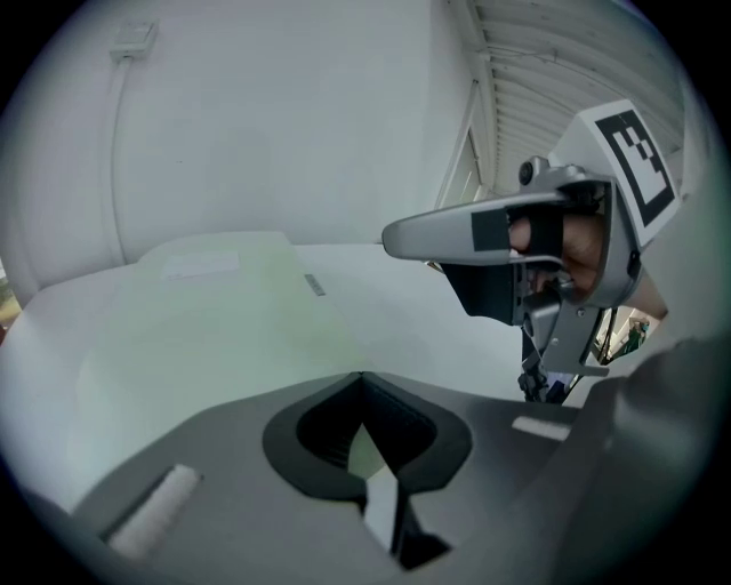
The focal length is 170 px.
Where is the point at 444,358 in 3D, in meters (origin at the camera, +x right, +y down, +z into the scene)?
(0.129, 0.105, 0.241)

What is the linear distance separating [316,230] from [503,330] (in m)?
0.681

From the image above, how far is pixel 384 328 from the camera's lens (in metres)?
0.269

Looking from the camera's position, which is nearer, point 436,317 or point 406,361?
point 406,361

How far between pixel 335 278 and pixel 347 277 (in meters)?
0.032

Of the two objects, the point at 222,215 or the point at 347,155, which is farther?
the point at 347,155

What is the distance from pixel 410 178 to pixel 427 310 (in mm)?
935

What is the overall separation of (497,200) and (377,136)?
0.784 meters

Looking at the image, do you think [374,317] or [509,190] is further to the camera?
[509,190]

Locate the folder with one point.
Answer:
(218, 314)

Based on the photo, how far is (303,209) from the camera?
534 millimetres

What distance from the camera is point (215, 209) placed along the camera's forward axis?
13.19 inches

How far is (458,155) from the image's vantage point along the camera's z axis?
4.086ft

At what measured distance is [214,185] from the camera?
0.302 meters

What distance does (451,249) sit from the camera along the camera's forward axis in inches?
3.51

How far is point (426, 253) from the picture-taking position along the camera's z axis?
0.100 meters

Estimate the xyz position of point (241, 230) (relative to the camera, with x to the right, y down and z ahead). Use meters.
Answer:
(-0.340, -0.172, 0.416)

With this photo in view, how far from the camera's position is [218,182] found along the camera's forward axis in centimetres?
30.6
